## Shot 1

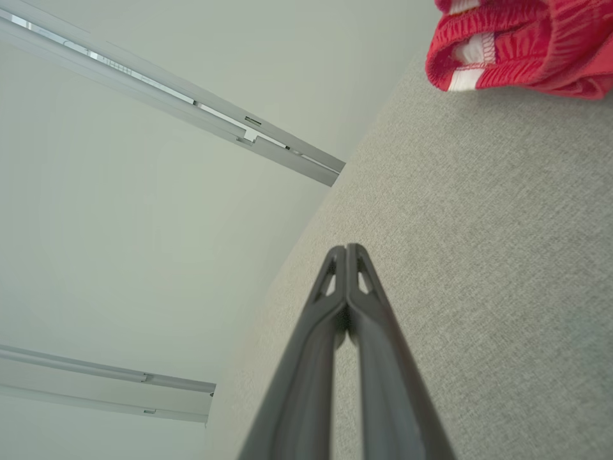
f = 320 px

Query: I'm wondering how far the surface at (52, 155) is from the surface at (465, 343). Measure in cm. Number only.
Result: 87.3
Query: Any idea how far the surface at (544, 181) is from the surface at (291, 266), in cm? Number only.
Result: 35.5
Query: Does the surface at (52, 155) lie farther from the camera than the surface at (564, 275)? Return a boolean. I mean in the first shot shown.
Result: True
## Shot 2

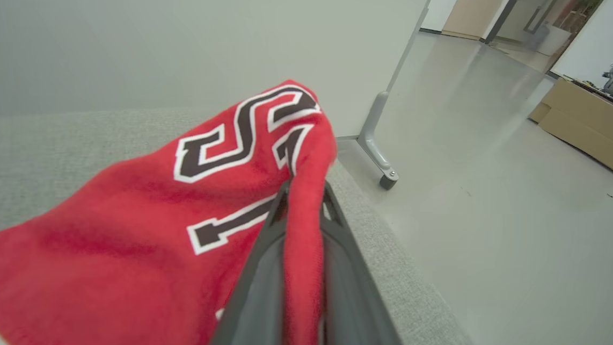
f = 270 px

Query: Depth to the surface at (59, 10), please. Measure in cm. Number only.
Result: 37.9
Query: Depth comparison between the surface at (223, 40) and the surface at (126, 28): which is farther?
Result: surface at (223, 40)
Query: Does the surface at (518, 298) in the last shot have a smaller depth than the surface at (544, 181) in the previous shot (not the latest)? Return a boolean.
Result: False
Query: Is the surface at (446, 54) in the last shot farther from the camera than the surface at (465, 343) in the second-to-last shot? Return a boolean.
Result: True
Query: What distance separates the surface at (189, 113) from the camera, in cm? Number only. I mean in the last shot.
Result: 29.6
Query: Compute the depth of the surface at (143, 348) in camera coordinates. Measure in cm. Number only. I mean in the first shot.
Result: 111.1
